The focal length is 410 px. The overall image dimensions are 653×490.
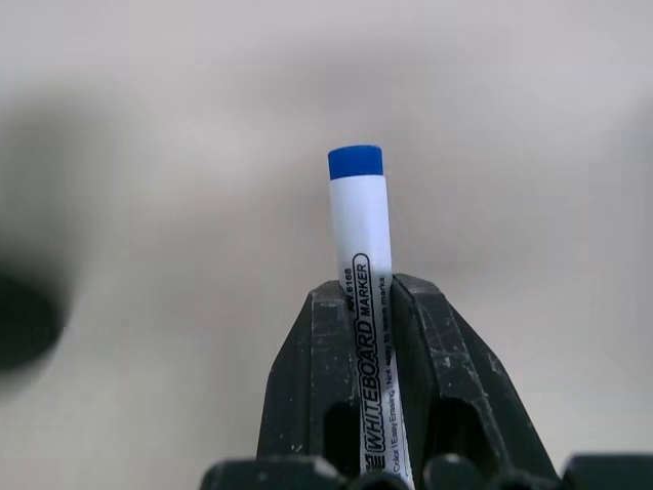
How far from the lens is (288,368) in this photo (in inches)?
2.62

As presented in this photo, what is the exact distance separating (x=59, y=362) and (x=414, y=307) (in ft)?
0.56

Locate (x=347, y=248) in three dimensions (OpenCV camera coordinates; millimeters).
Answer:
(5, 1, 94)

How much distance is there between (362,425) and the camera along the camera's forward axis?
9.1 cm

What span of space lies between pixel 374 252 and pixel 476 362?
0.116 ft

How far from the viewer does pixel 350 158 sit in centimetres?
9.3

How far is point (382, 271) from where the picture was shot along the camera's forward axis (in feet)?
0.31

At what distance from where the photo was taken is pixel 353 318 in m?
0.09

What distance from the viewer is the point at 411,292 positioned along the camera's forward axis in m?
0.08

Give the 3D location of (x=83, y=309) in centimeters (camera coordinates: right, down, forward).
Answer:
(-11.0, 2.9, 18.1)

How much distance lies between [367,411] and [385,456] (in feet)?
0.04

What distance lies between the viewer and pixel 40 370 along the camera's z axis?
6.84 inches

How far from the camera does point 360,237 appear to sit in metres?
0.09

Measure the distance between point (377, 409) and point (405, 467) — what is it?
1.6cm

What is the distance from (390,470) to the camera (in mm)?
92

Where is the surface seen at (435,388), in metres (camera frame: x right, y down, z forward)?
(0.016, 0.022, 0.061)
